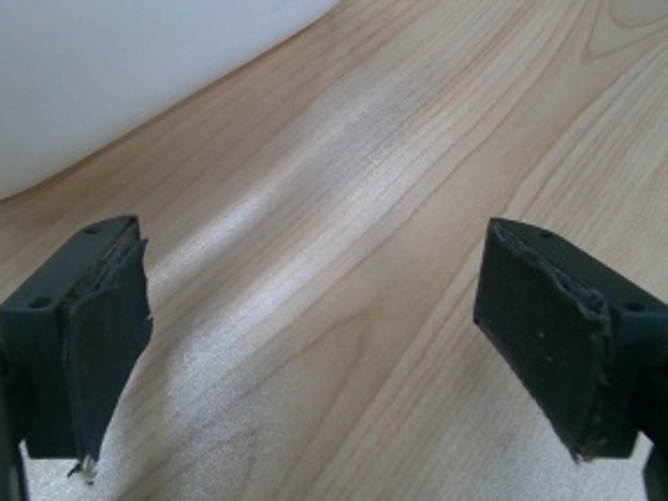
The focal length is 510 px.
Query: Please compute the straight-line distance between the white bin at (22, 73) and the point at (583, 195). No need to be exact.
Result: 16 centimeters.
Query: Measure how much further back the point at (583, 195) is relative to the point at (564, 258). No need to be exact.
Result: 8 centimeters.
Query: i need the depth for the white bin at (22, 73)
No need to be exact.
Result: 10 centimeters.
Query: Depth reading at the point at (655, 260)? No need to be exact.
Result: 16 centimeters.
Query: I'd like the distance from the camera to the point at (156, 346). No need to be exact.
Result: 12 centimeters.
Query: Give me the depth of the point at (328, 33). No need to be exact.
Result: 18 centimeters.
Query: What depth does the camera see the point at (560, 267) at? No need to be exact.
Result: 9 centimeters.
